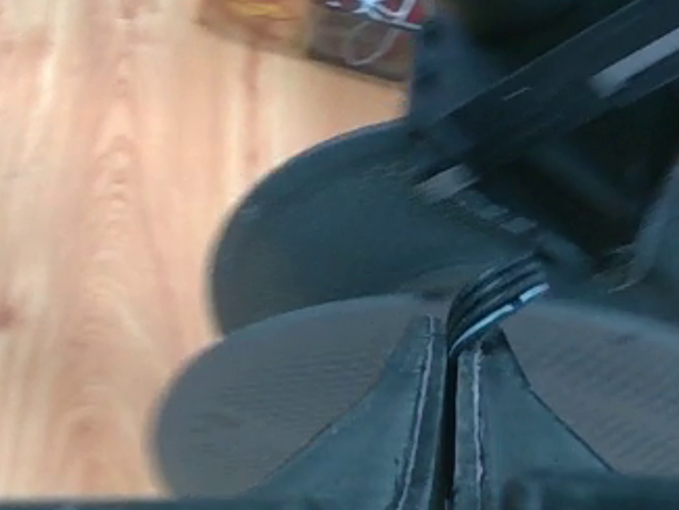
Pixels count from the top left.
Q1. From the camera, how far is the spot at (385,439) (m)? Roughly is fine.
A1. Roughly 0.09 metres from the viewpoint.

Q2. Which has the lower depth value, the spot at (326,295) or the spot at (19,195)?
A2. Looks like the spot at (326,295).

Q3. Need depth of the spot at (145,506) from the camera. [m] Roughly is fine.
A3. The depth is 0.04 metres.

